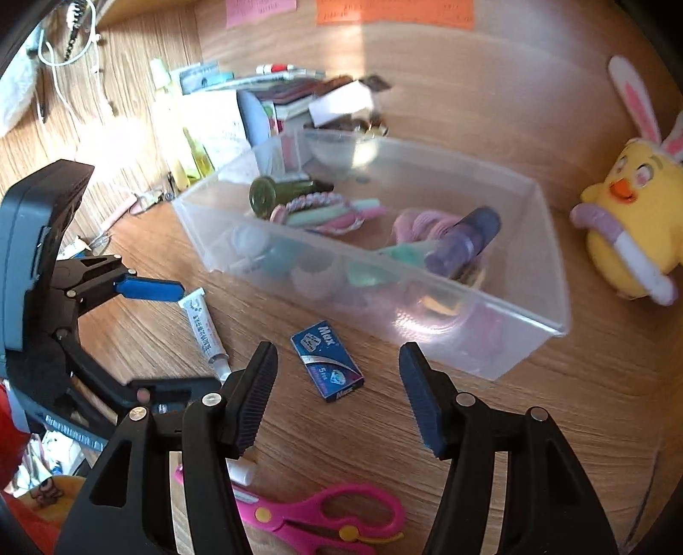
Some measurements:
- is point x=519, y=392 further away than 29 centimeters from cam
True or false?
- False
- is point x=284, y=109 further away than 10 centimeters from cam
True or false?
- True
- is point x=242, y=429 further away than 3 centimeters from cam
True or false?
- True
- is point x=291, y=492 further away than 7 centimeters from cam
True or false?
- True
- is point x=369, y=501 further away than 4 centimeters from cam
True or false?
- True
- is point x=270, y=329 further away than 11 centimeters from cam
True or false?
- True
